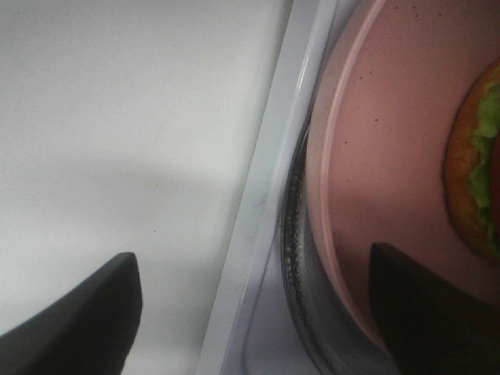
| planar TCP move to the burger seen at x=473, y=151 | right 90 millimetres, then up 24 millimetres |
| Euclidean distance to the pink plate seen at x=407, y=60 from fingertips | 109 millimetres |
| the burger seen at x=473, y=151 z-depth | 158 millimetres |
